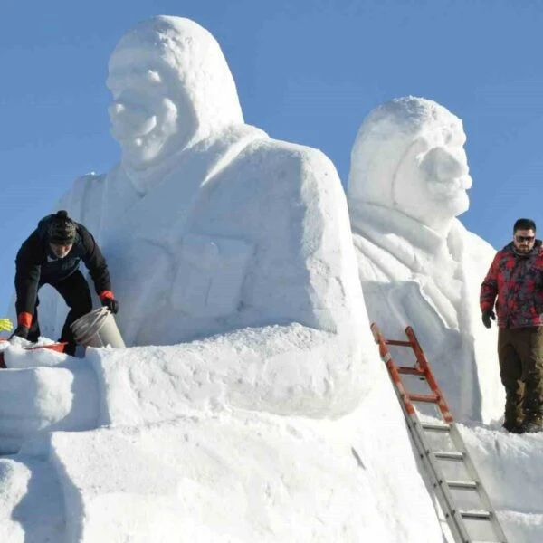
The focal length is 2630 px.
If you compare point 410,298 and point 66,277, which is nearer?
point 66,277

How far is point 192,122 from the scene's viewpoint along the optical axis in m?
14.5

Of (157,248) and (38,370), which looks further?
(157,248)

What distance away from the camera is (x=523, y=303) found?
52.4ft

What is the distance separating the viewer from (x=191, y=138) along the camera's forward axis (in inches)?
571

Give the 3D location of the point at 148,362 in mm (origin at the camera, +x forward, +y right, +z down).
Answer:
(12143, -567, 420)

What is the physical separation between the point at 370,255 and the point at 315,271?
435 centimetres

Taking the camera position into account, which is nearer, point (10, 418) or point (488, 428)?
point (10, 418)

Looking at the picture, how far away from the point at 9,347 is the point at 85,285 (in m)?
1.84

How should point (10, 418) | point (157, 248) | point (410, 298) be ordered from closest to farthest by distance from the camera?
point (10, 418) < point (157, 248) < point (410, 298)

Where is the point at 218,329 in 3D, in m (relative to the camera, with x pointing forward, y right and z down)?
(13.40, -0.27, 0.30)

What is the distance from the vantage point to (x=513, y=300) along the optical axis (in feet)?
52.6

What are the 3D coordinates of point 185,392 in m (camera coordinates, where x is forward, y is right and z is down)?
(12.14, -0.40, 0.56)

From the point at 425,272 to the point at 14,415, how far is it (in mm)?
6085

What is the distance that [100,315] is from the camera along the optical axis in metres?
13.4

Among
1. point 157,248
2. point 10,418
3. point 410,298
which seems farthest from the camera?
point 410,298

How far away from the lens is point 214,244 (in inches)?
539

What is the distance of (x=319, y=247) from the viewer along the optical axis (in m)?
13.4

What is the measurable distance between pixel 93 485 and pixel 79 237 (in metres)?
2.70

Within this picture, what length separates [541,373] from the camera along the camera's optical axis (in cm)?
1591

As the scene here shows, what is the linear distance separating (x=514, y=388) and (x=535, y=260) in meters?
0.80

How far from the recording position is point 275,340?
12676mm

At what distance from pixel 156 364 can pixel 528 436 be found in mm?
4124
